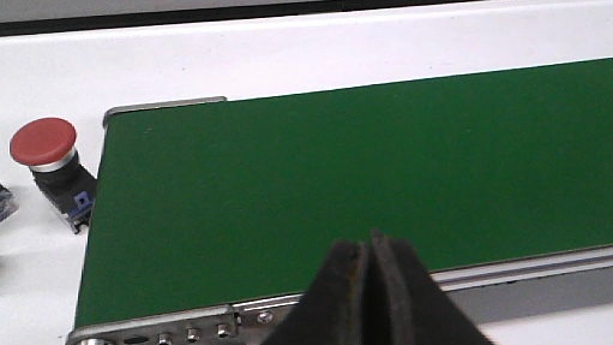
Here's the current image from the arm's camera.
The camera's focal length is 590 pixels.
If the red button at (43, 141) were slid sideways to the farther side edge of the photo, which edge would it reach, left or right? Right
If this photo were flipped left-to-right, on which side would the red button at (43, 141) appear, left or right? Right
